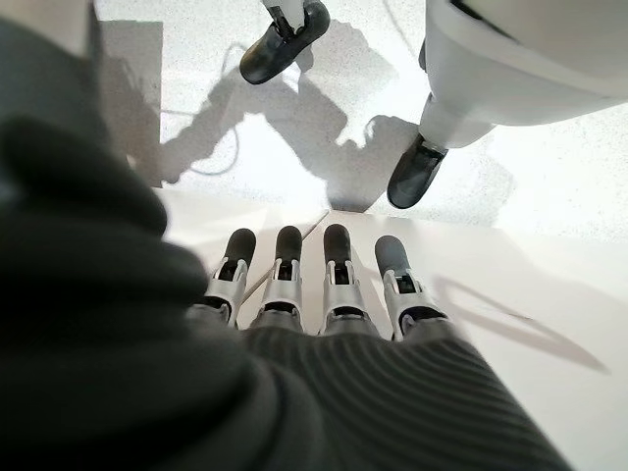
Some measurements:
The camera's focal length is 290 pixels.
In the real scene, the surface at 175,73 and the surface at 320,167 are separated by 325 millimeters, point to point.
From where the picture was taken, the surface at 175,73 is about 543 millimeters away.
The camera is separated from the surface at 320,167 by 512 millimeters.
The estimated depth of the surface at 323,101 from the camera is 494 millimeters.
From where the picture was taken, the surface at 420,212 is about 489 millimeters away.
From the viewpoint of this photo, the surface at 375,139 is 484 millimeters away.
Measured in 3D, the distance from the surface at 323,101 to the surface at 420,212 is 249 millimeters.
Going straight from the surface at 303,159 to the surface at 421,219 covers 225 millimeters.
